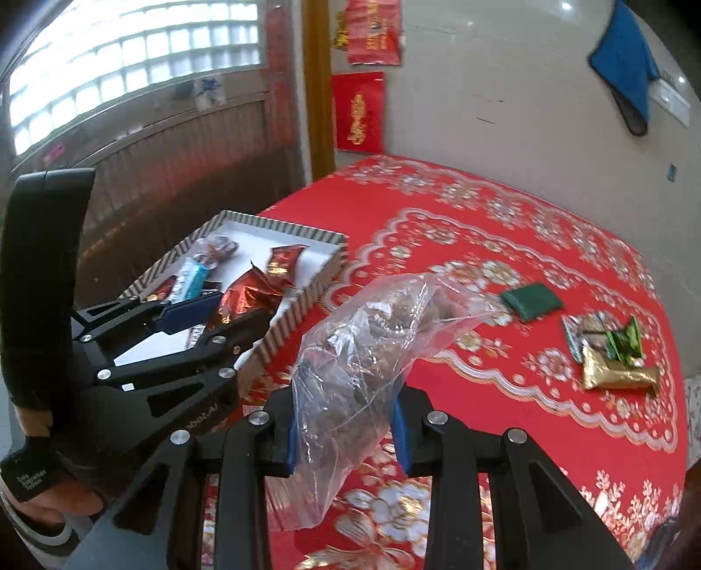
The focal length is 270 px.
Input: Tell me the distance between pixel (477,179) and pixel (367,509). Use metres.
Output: 0.695 metres
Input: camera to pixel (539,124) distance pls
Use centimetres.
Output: 42.5 centimetres
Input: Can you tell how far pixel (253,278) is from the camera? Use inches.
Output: 6.9 inches
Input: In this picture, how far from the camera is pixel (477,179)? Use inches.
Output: 22.8 inches
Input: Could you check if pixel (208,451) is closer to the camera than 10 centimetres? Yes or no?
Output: yes
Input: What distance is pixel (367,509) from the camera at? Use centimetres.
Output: 15.1 centimetres
